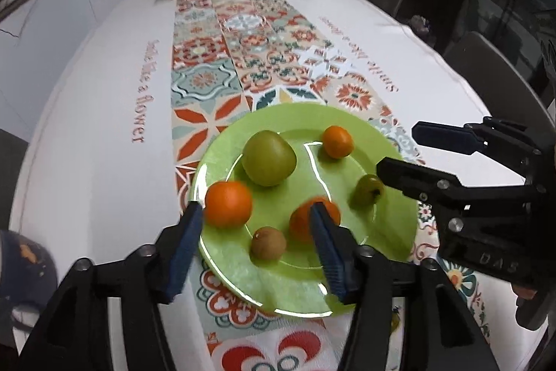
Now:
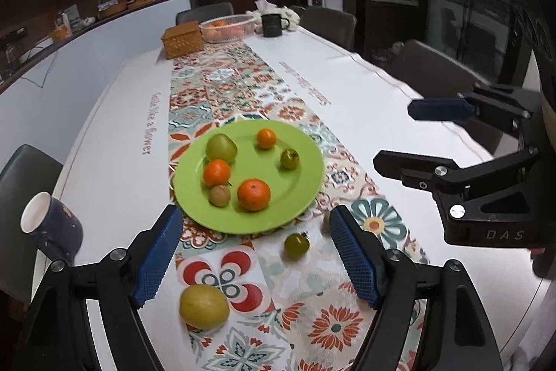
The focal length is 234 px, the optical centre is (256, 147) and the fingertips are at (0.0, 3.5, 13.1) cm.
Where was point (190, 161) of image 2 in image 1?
[214, 169]
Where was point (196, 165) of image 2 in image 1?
[224, 178]
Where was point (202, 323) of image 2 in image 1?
out of view
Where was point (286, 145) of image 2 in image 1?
[366, 159]
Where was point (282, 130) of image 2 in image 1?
[357, 129]
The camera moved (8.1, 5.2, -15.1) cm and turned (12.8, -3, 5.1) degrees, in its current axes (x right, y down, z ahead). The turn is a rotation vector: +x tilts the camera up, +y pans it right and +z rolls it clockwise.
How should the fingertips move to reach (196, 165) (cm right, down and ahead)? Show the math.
In image 1: (224, 178)
Lens distortion: small
Without the rotation = (224, 178) rotated by (-12.8, 3, -5.1) degrees = (240, 236)
Parallax in y = 236 − 165 = 71 px
Pixels from centre = 236 − 147 = 89 px
Depth = (focal length × move down − pixels from centre × move ahead) / parallax = (234 × 5.2 − 89 × (-15.1)) / 71 = (1216.8 − (-1343.9)) / 71 = 2560.7 / 71 = 36.1 cm
Right of the camera ≈ -9.5 cm
Down from the camera ≈ 2.9 cm
From the fingertips = (right, down, depth) − fingertips = (-9.5, 2.9, 36.1) − (0.0, 3.5, 13.1) = (-9.5, -0.6, 23.0) cm
Between the fingers? no
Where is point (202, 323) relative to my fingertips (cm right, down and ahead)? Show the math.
In image 1: out of view, so can't triangulate
Estimated depth ≈ 16.5 cm
Right of the camera ≈ -5.0 cm
Down from the camera ≈ 16.1 cm
From the fingertips = (right, down, depth) − fingertips = (-5.0, 16.1, 16.5) − (0.0, 3.5, 13.1) = (-5.0, 12.6, 3.4) cm
Between the fingers? no
